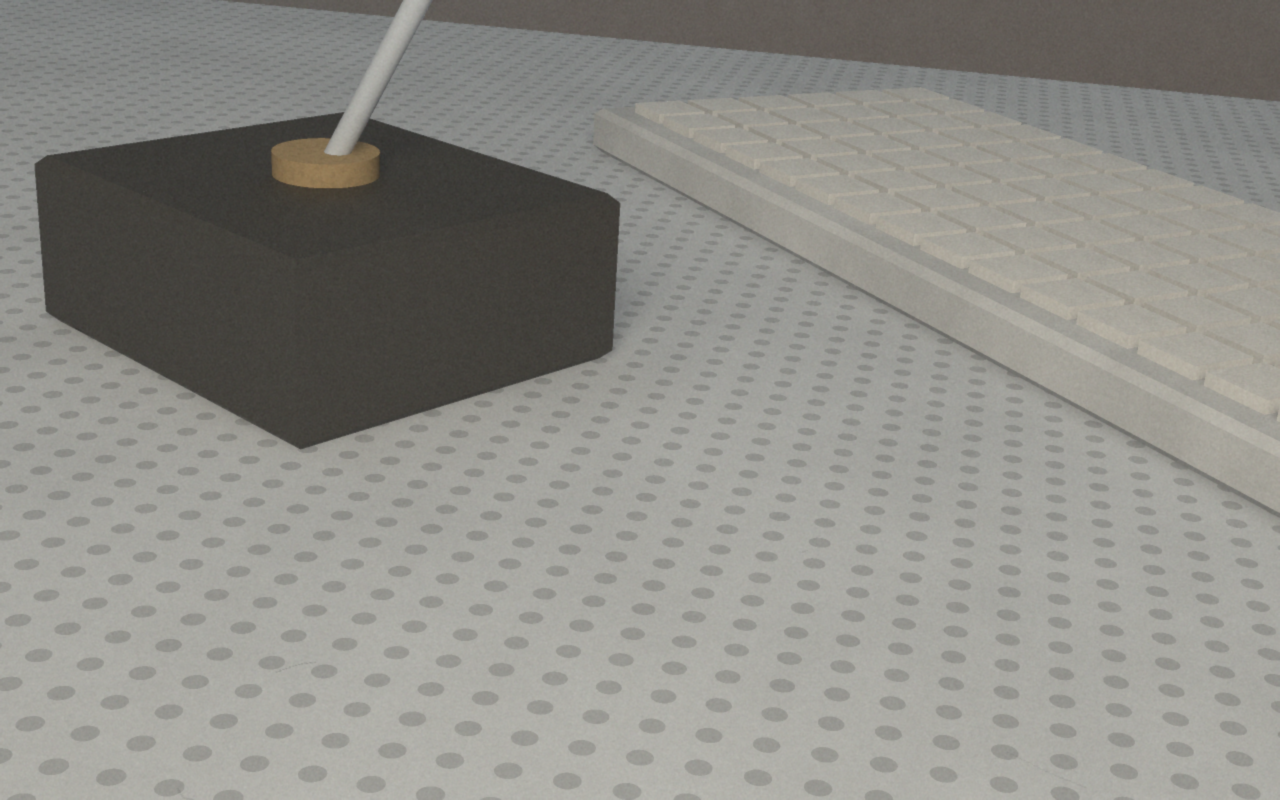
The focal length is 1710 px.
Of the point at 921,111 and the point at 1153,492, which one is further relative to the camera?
the point at 921,111

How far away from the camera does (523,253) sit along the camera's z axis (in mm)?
345

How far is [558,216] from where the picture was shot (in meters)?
0.35

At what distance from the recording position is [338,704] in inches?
9.48

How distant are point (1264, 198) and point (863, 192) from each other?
163 mm

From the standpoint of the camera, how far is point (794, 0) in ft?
10.21

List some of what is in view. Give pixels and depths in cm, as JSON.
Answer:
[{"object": "keyboard", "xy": [1008, 252], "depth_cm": 40.9}]

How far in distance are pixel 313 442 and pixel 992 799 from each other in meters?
0.15

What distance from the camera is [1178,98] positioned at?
2.244 ft

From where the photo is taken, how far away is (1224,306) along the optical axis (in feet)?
1.24

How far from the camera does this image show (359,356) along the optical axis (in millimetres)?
322

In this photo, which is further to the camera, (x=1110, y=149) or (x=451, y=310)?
(x=1110, y=149)

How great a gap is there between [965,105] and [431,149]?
0.24 meters

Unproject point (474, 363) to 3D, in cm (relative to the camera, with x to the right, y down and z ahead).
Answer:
(-3.3, -0.7, 34.4)

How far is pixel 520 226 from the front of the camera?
1.122 ft

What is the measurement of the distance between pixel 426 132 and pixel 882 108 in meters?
0.15

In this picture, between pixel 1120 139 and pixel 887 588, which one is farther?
pixel 1120 139

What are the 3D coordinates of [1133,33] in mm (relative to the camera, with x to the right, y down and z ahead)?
(852, -633, 2949)
